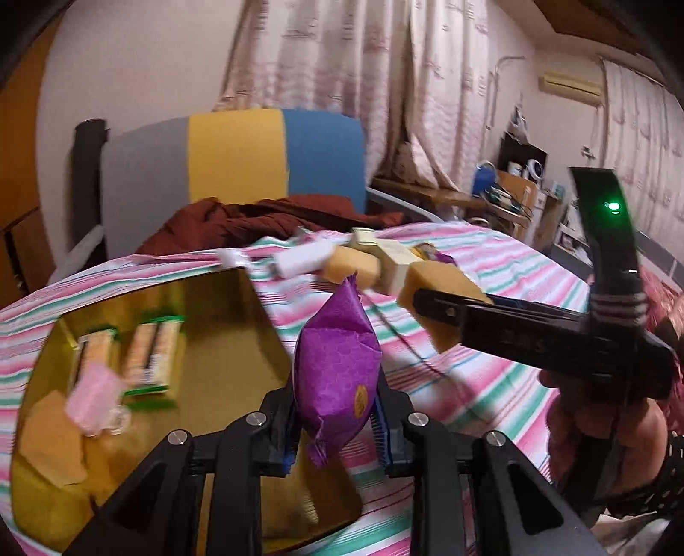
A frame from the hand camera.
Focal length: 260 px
How wide should I open the fingers to get around the purple snack packet seen at (x=338, y=354)? Use mm.
Answer: Around 29 millimetres
Please compute the straight-line distance between the purple snack packet seen at (x=338, y=354) and the brown cloth seen at (x=205, y=224). Use mm.
Answer: Around 578 millimetres
Need the closer of the brown cloth seen at (x=205, y=224) and the purple snack packet seen at (x=338, y=354) to the camera.
Answer: The purple snack packet
Work out how far the gold tray is from the camera's viewpoint. Use mm.
Answer: Around 248 millimetres
